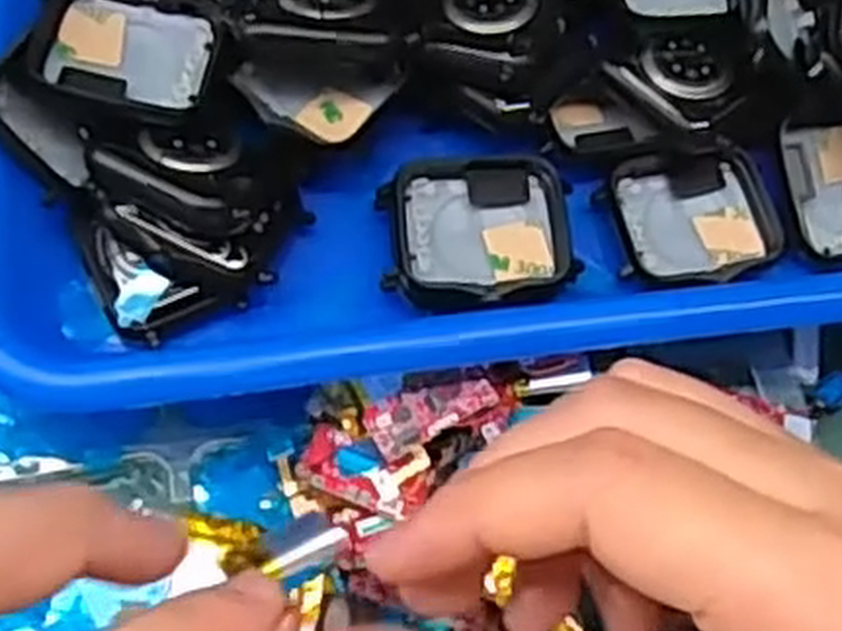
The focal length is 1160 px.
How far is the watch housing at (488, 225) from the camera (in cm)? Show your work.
Opposite edges: (389, 231), (570, 231)
True size ≈ 4.4 cm
Size in the image = 570 - 389 = 181 px
Depth = focal length * true size / size in the image = 1160 * 4.4 / 181 = 28.2 cm
